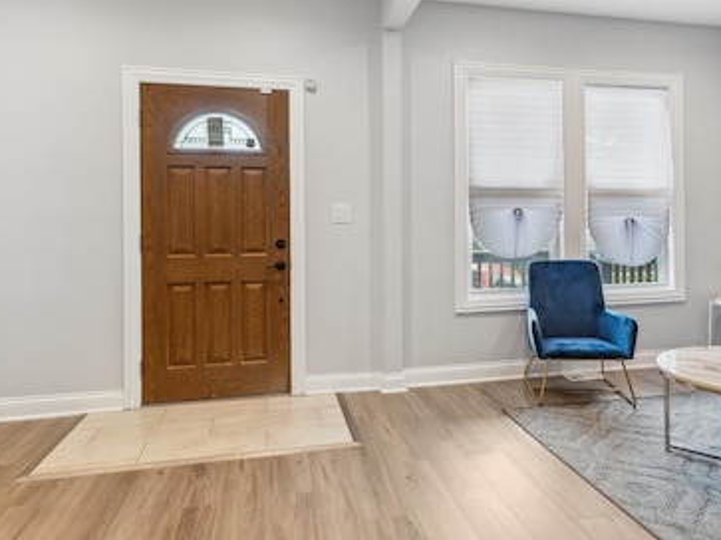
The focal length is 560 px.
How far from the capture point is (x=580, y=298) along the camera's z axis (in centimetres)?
403

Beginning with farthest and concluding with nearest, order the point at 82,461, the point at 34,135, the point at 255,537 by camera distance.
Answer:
the point at 34,135, the point at 82,461, the point at 255,537

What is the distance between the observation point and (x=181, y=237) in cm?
387

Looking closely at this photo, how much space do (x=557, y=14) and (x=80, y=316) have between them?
4.08 meters

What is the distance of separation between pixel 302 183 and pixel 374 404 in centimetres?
158

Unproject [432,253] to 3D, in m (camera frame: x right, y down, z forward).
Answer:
(0.55, -0.13, 4.14)

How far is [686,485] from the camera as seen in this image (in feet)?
7.99

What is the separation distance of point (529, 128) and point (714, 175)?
1726 millimetres

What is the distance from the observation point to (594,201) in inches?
170

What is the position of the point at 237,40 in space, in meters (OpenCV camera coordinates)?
(-0.83, -1.58, 3.85)

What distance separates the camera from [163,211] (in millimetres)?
3837

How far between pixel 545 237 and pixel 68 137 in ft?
11.1

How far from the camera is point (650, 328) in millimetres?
4429

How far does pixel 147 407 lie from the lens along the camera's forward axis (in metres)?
3.89

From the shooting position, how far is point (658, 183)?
14.3ft

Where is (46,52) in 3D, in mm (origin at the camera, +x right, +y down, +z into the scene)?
(-1950, -1380, 3667)

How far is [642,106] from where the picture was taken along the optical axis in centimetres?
435

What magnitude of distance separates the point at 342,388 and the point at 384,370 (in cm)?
32

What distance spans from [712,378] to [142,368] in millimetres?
3349

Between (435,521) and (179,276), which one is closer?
(435,521)

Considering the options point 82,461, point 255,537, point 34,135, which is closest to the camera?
point 255,537

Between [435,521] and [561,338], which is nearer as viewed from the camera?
[435,521]

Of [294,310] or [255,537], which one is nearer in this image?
[255,537]
